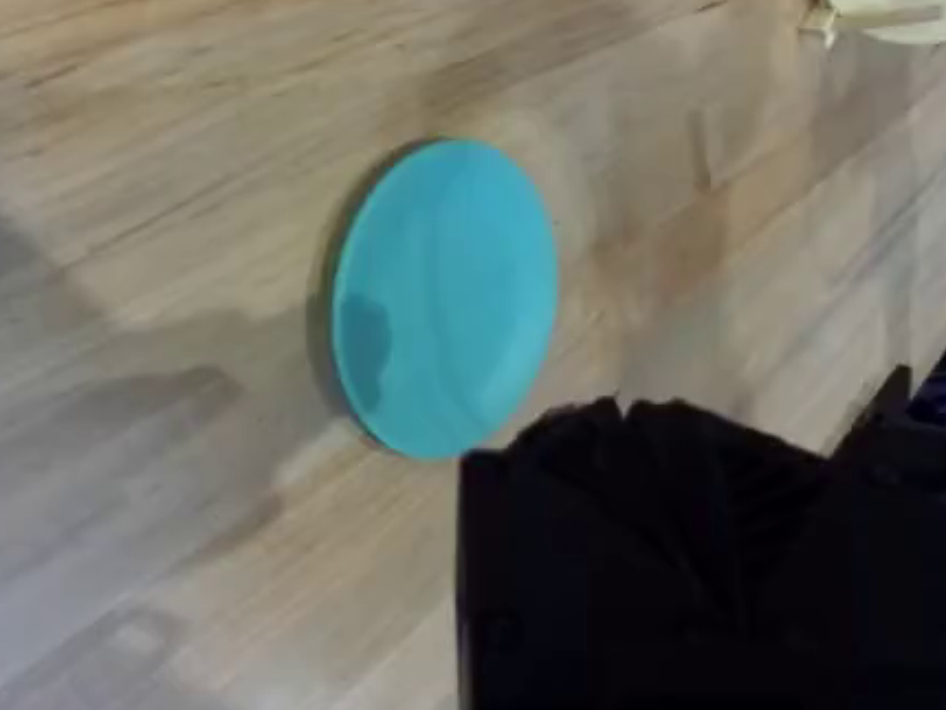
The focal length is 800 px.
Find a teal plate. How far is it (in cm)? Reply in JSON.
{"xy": [443, 304], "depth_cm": 28.8}
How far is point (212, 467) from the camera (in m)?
0.237
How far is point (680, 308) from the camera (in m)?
0.427
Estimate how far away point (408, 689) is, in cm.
32.1
